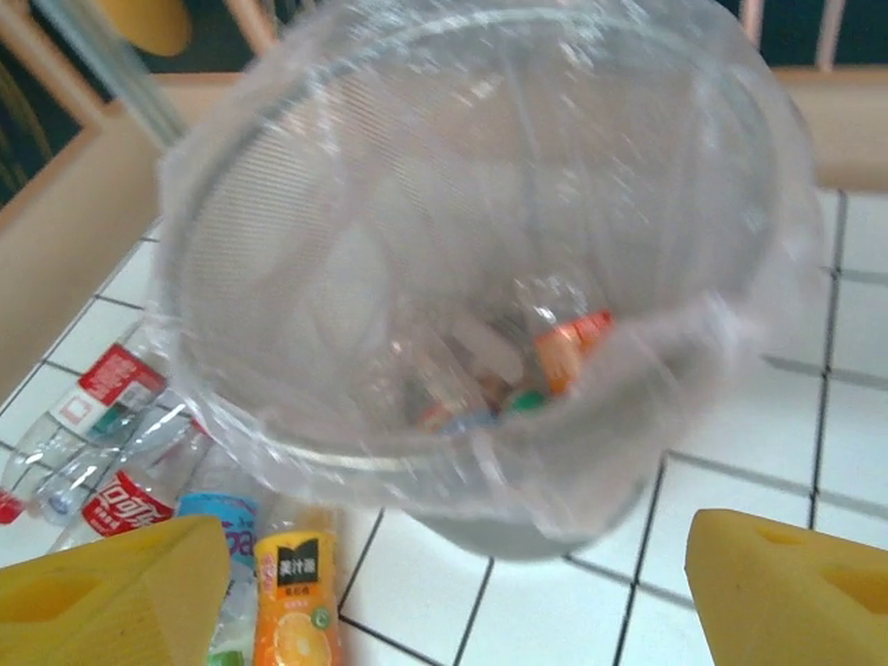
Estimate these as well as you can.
With x growing to the right, is centre_x minus the blue label at (236, 512)'s x greater than zero? -> yes
Which half of the photo would you search to find the blue label at (236, 512), right or left? -> left
